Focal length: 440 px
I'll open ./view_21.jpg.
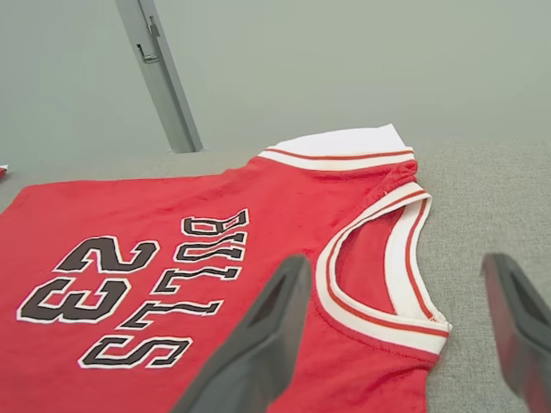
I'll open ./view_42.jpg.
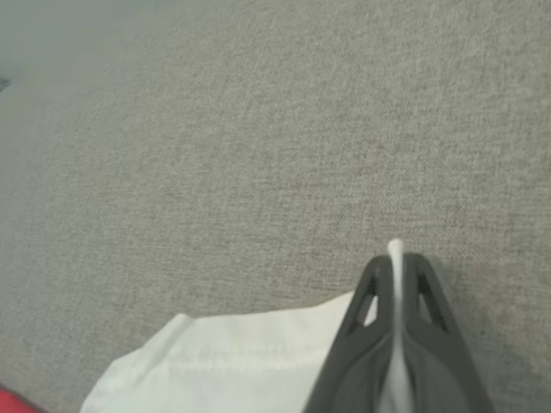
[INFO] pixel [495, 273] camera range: 9.6 centimetres.
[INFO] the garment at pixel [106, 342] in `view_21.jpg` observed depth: 30.4 centimetres.
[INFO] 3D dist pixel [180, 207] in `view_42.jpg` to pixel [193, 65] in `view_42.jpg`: 7.9 centimetres.
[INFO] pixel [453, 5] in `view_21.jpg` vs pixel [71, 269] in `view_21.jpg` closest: Pixel [71, 269] in `view_21.jpg`.
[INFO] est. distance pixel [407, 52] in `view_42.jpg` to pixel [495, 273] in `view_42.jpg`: 7.9 centimetres.
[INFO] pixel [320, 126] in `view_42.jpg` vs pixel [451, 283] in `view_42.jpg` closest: Pixel [451, 283] in `view_42.jpg`.
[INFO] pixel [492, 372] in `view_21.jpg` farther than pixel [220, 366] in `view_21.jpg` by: 13.5 centimetres.
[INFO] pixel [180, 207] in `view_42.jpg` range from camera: 19.1 centimetres.
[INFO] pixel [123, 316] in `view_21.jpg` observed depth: 31.9 centimetres.
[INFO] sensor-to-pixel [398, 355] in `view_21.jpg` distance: 22.4 centimetres.
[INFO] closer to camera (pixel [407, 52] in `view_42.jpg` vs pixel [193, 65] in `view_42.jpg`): Pixel [407, 52] in `view_42.jpg`.
